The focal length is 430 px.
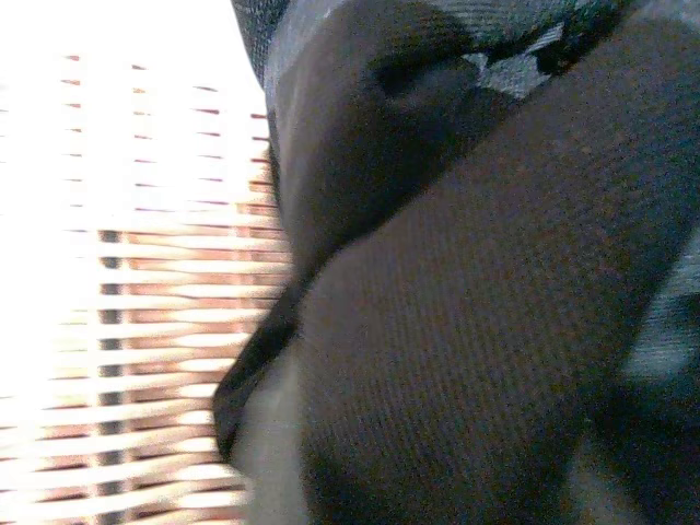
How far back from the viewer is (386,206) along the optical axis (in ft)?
0.23
